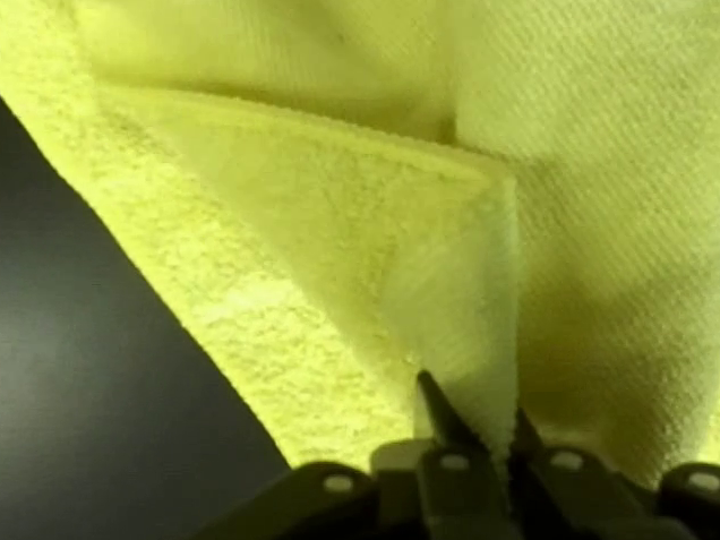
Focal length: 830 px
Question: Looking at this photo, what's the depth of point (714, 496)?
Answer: The camera is 11.9 cm from point (714, 496).

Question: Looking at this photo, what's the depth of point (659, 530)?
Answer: The camera is 10.3 cm from point (659, 530).

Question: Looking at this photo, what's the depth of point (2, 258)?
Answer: The camera is 23.0 cm from point (2, 258).

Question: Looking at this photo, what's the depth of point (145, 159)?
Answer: The camera is 19.7 cm from point (145, 159).

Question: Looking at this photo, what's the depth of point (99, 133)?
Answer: The camera is 19.7 cm from point (99, 133).

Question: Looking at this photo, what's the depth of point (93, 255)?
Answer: The camera is 22.6 cm from point (93, 255).

